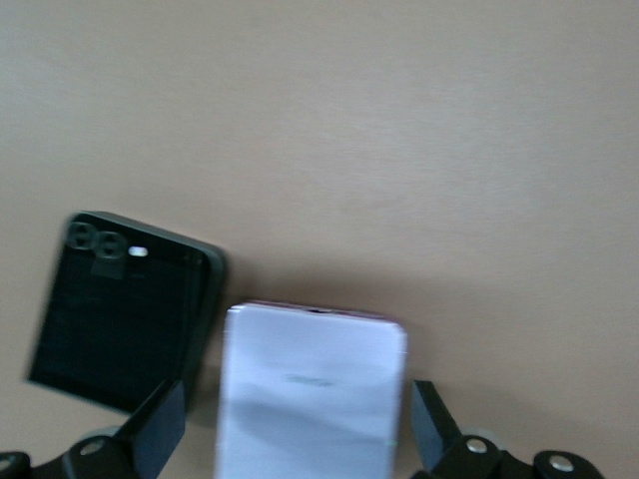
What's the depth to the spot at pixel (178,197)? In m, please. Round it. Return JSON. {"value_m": 0.18}
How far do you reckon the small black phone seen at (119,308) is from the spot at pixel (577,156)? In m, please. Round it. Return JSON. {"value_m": 0.21}
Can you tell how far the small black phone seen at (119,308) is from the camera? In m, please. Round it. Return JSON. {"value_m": 0.17}
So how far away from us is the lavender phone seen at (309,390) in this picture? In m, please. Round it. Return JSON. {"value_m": 0.16}
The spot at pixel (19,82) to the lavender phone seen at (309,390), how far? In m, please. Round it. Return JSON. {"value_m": 0.19}
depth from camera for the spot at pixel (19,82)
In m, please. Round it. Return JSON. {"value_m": 0.18}
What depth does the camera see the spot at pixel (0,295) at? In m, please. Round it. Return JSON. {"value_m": 0.19}
